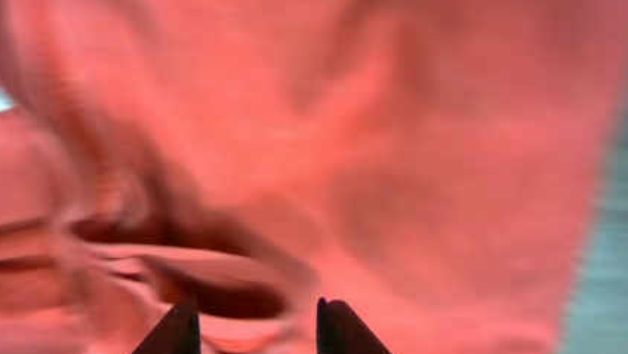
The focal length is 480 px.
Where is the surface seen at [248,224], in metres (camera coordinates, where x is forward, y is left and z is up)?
(0.176, 0.024, -0.017)

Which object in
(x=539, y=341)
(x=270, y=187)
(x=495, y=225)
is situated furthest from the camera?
(x=539, y=341)

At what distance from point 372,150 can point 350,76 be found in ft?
0.09

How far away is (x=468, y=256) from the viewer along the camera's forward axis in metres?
0.20

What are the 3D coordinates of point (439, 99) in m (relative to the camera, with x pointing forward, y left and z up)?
(0.163, -0.041, 0.026)

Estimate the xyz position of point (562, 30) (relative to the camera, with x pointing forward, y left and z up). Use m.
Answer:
(0.161, -0.080, 0.048)

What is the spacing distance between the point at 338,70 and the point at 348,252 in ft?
0.23

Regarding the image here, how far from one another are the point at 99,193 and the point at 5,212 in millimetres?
36

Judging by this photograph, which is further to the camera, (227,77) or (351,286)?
(351,286)

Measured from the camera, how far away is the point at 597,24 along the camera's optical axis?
0.16 metres

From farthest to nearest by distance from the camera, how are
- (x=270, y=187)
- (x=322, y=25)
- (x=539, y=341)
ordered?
(x=539, y=341) → (x=270, y=187) → (x=322, y=25)

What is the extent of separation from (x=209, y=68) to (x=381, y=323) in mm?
123

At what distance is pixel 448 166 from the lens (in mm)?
176

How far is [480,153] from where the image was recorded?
0.573 ft

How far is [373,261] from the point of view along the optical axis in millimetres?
190

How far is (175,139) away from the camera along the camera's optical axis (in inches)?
6.10

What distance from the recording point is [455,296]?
0.20 meters

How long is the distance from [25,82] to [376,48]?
109 mm

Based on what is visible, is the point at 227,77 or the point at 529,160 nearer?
the point at 227,77

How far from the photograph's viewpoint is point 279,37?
147mm

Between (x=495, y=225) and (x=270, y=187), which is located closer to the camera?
(x=270, y=187)

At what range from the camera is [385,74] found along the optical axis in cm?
15.6

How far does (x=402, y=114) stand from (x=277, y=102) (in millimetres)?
42
